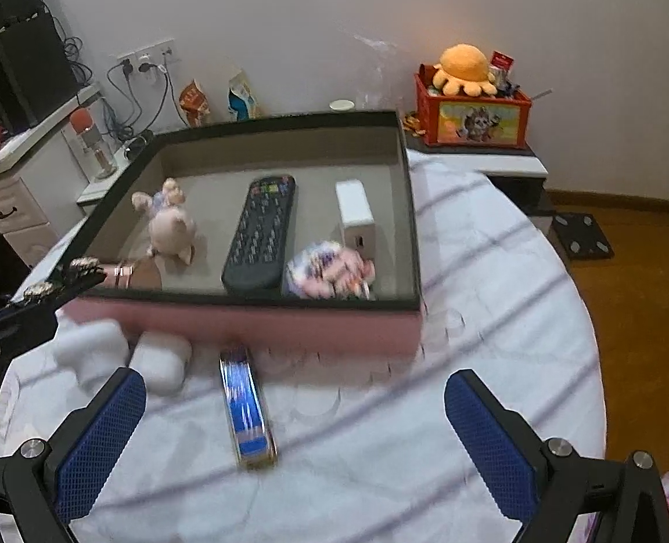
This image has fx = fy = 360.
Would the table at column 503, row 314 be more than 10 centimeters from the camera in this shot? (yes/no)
Yes

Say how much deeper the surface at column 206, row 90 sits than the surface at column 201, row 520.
91.9 centimeters

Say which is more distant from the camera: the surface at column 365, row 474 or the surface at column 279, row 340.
The surface at column 279, row 340

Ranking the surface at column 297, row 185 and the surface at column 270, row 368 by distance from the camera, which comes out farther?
The surface at column 297, row 185

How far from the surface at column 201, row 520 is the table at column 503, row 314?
23.4 centimeters

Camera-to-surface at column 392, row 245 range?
28.4 centimeters

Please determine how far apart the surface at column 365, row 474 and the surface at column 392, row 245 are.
17.4 centimeters

